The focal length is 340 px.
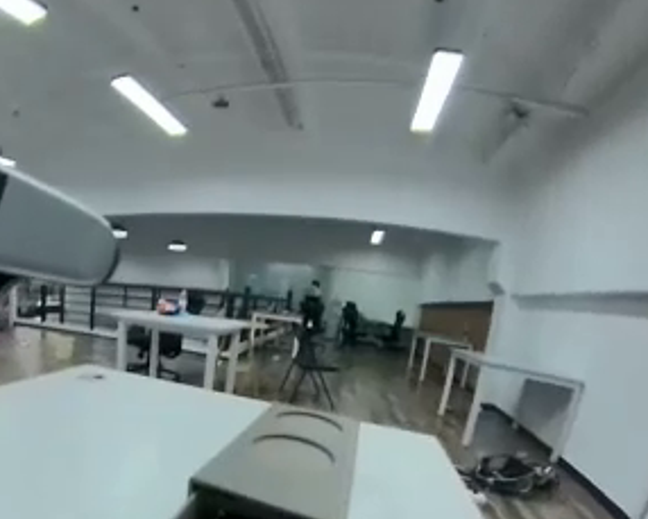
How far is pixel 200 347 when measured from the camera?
4543 millimetres

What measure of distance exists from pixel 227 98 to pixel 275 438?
15.582 feet

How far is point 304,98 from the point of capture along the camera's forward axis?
4.33 meters

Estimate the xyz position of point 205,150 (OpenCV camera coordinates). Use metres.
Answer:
(-1.590, -1.628, 4.888)

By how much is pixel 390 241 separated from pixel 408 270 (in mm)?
634

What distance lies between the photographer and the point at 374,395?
3933 mm

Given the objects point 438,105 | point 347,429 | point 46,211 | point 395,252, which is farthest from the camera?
point 395,252

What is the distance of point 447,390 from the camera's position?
3.58 m

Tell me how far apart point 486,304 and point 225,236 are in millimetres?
4085

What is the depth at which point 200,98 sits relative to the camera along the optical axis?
14.082 ft

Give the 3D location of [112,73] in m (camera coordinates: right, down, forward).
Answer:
(-2.256, -2.410, 3.615)

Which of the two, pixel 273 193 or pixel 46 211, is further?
pixel 273 193

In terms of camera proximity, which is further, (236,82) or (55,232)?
(236,82)

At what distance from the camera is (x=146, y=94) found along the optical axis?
9.716ft

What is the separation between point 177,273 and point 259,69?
338.0 centimetres

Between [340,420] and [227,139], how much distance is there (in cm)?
506.8

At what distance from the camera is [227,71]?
3.87 metres

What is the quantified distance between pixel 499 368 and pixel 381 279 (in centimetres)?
415.5

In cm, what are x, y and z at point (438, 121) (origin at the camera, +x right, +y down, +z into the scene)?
(137.3, -163.3, 434.6)

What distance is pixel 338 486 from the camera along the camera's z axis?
0.23 m

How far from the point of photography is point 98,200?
479.3 cm

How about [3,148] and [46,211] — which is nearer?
[46,211]

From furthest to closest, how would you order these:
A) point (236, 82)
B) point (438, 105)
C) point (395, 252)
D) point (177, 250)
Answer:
point (395, 252)
point (177, 250)
point (236, 82)
point (438, 105)
